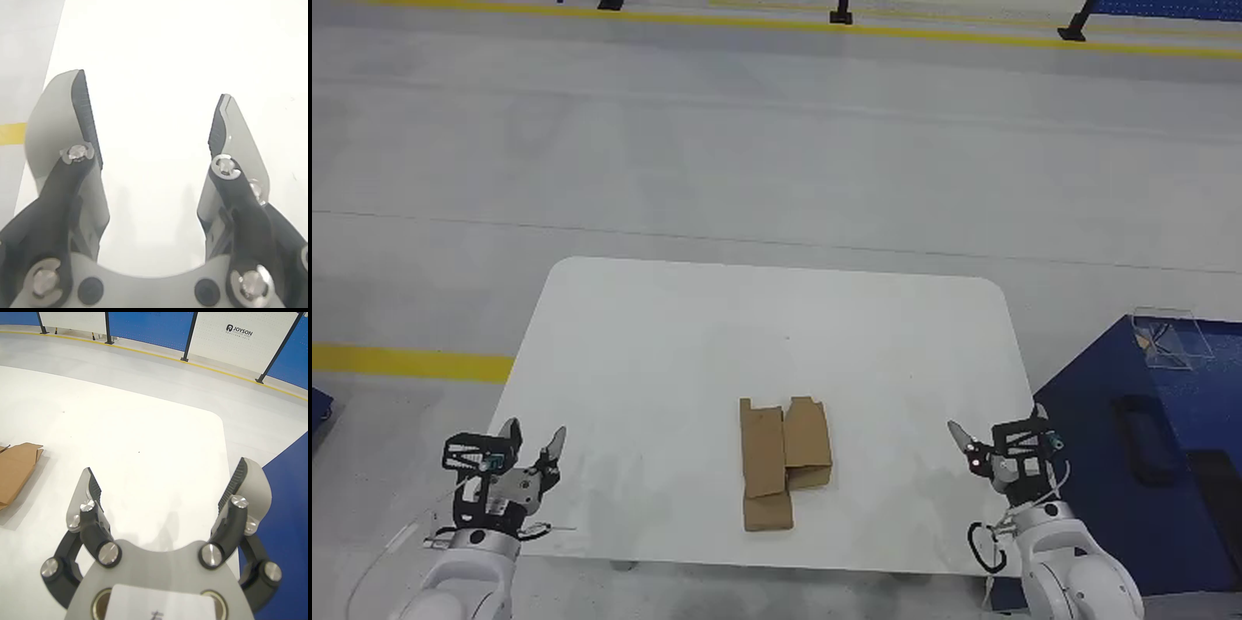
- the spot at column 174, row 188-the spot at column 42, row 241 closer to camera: spot at column 42, row 241
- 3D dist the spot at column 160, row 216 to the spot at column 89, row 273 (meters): 0.201
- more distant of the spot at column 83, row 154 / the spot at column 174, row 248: spot at column 174, row 248
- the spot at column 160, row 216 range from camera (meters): 0.267
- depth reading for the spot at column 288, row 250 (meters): 0.084
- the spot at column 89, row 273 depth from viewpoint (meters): 0.070
